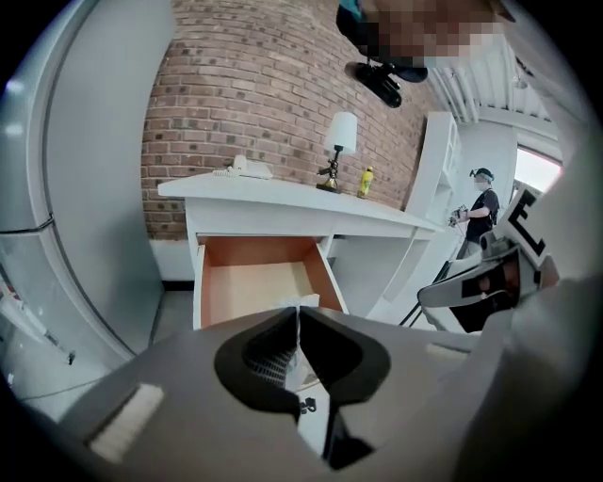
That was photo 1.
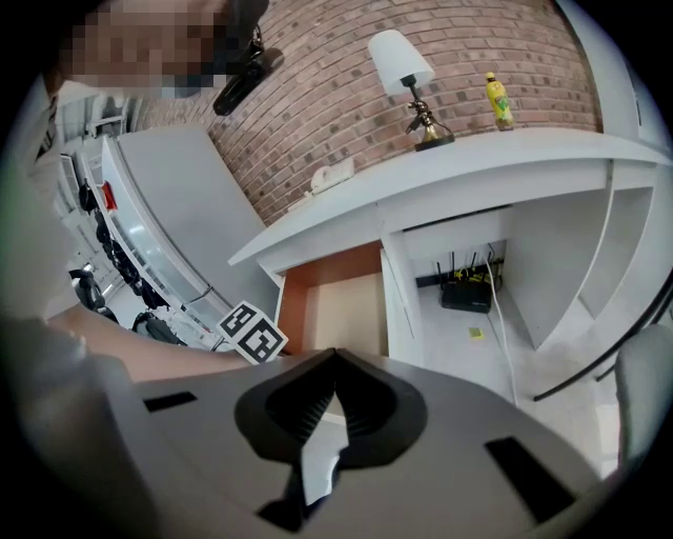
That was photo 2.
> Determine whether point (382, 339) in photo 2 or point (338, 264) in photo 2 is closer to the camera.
Pretty sure it's point (382, 339) in photo 2.
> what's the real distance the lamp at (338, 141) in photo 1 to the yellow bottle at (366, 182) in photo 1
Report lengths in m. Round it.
~0.38m
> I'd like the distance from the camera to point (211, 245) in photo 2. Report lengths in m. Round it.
Depth: 0.59m.
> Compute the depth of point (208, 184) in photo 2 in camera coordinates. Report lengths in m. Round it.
It's about 0.60m away.
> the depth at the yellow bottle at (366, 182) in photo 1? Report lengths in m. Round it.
0.81m or so.
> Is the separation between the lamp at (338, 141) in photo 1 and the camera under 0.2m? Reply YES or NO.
NO
